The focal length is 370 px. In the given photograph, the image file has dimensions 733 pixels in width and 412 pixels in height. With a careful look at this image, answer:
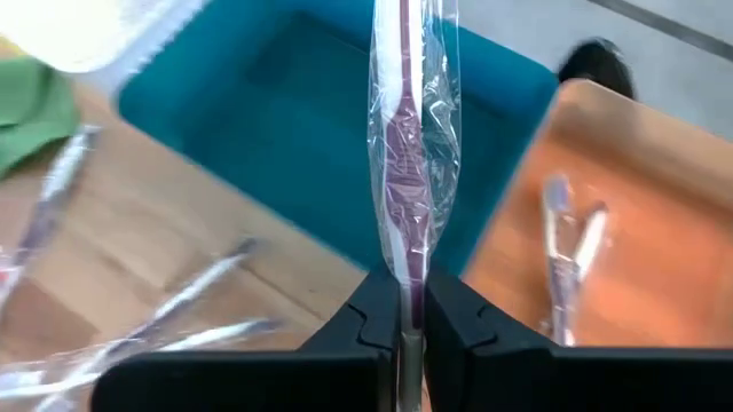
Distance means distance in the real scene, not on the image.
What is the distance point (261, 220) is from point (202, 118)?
4.19 inches

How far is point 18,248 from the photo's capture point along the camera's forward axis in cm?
27.4

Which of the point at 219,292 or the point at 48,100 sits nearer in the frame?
the point at 219,292

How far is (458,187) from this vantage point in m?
0.290

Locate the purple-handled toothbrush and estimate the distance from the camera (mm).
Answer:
[403, 126], 93 mm

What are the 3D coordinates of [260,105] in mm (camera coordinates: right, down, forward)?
(-97, -86, 317)

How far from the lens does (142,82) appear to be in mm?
255

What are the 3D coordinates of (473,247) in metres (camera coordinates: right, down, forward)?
(0.057, 0.024, 0.213)

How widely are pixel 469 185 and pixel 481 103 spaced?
0.247 feet

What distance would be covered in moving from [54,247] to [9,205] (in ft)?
0.180

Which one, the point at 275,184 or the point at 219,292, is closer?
the point at 219,292

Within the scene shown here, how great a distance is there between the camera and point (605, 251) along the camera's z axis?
28.0cm

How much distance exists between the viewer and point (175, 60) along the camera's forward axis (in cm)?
26.8

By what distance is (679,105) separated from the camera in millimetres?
345

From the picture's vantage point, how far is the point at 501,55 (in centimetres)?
26.1

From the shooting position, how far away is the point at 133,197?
29.0 cm

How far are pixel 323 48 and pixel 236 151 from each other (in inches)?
4.83

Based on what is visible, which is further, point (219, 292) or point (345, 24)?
point (345, 24)

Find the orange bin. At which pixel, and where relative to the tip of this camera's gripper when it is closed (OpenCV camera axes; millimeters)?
(619, 160), offset (187, -55, 189)
